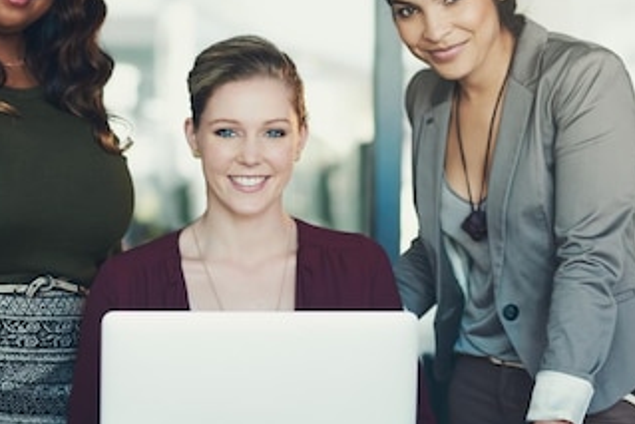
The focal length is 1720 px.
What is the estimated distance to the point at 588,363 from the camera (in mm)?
2781

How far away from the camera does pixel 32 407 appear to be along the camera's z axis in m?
3.01

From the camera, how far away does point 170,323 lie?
218 centimetres

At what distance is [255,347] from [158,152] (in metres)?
5.58

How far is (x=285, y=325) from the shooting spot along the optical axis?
7.18 ft

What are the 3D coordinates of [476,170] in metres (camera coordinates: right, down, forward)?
(0.29, -0.07, 3.08)

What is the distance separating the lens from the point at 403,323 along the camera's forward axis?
2.22 metres

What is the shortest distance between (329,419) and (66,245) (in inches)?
38.7

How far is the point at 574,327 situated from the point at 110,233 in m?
0.88

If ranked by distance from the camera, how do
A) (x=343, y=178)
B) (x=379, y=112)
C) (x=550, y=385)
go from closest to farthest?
(x=550, y=385), (x=379, y=112), (x=343, y=178)

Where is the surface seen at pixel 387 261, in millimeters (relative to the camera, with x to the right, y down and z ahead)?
(118, 84, 2900)

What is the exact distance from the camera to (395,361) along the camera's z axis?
7.30 ft

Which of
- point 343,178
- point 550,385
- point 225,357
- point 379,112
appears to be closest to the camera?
point 225,357

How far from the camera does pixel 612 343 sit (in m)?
2.95

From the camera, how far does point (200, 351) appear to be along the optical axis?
2.18 meters

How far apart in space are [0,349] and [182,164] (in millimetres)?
4682

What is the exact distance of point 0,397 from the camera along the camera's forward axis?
9.85 ft

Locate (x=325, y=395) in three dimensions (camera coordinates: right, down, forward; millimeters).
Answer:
(10, 234, 2211)

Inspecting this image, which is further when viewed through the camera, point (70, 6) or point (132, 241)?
point (132, 241)

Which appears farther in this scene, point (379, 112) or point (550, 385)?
point (379, 112)

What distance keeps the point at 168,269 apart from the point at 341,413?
0.64 metres

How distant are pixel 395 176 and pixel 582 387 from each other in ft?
5.14

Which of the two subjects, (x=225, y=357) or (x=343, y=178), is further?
(x=343, y=178)
